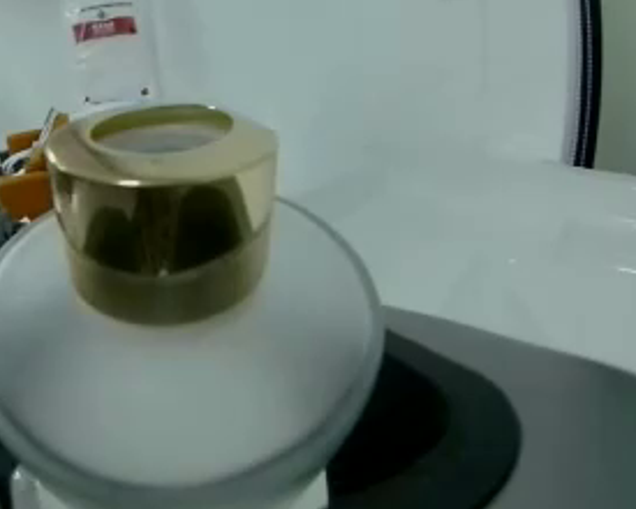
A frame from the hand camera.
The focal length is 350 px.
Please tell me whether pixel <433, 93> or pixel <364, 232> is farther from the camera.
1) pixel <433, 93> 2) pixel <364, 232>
2
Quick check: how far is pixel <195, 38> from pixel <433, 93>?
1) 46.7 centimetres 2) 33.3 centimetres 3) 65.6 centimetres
3
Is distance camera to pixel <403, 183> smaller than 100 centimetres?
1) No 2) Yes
2
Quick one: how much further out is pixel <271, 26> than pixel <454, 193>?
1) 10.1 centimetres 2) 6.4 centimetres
1
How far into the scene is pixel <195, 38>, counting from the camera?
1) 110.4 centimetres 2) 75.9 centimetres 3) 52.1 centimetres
2
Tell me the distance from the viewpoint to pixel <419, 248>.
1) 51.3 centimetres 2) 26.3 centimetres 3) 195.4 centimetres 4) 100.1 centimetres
1
